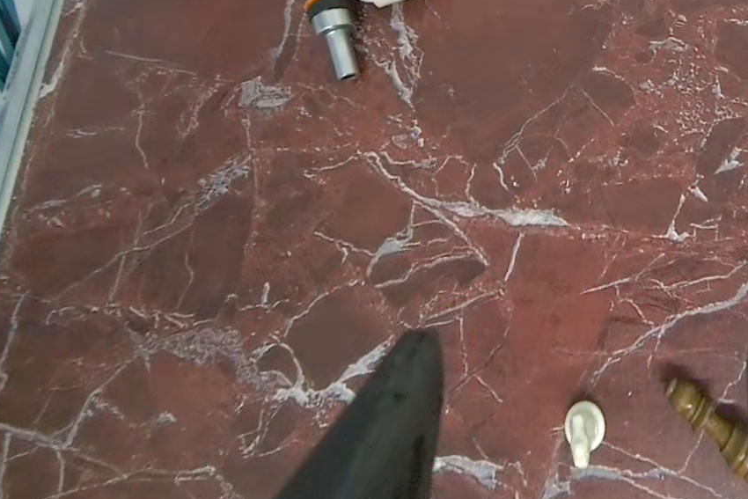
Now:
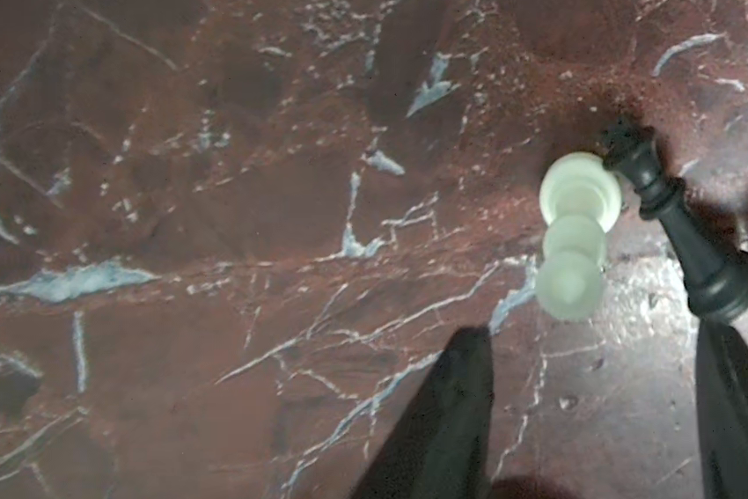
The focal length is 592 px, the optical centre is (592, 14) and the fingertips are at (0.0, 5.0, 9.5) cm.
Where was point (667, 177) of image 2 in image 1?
out of view
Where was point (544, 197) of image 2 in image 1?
out of view
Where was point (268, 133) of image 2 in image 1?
[646, 165]
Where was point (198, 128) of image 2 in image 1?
[614, 154]
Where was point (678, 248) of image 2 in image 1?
out of view
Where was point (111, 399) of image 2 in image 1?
[518, 289]
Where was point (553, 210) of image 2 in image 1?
out of view
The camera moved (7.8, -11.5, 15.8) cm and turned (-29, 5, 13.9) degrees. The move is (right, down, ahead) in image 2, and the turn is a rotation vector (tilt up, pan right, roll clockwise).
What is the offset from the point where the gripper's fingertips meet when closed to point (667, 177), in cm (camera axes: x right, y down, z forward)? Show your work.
Same point in image 1: out of view, so can't triangulate
Depth by eye ~ 13.4 cm
Right of the camera ~ 1.7 cm
Down from the camera ~ 3.5 cm
Offset = (right, down, depth) - fingertips = (1.7, 3.5, 13.4) - (0.0, 5.0, 9.5) = (1.7, -1.5, 3.9) cm
Between the fingers? no
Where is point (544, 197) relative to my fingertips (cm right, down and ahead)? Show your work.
Same point in image 1: out of view, so can't triangulate
Depth by eye ~ 13.7 cm
Right of the camera ~ -1.1 cm
Down from the camera ~ 4.0 cm
Offset = (right, down, depth) - fingertips = (-1.1, 4.0, 13.7) - (0.0, 5.0, 9.5) = (-1.1, -1.0, 4.2) cm
Between the fingers? no
